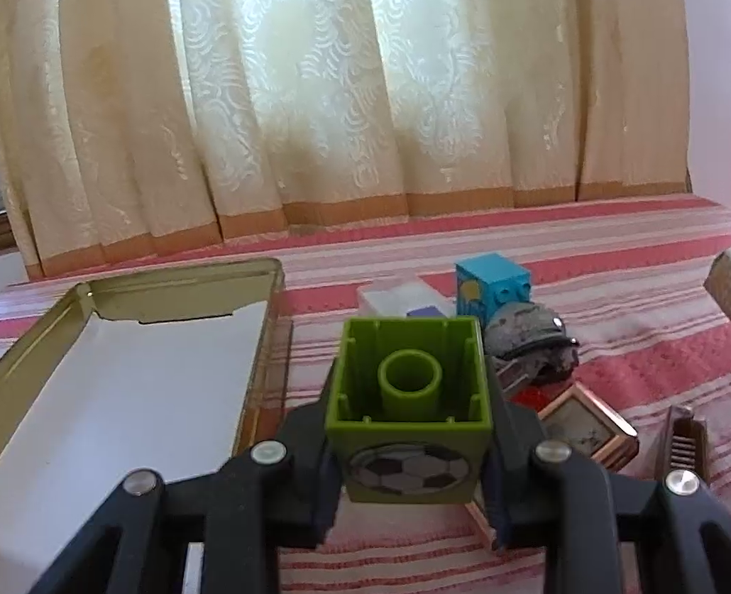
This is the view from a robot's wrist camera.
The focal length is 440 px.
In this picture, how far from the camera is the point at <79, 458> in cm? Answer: 20.5 centimeters.
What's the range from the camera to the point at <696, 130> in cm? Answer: 59.8 centimeters.
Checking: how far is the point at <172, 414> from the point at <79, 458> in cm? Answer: 7.0 centimeters.
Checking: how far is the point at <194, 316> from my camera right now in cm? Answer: 34.8 centimeters.
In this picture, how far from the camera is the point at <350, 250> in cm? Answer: 48.7 centimeters.
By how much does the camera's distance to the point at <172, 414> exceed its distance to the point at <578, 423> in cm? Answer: 8.8 centimeters.
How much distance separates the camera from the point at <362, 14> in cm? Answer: 42.3 centimeters.
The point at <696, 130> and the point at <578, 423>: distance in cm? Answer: 78.3 centimeters.
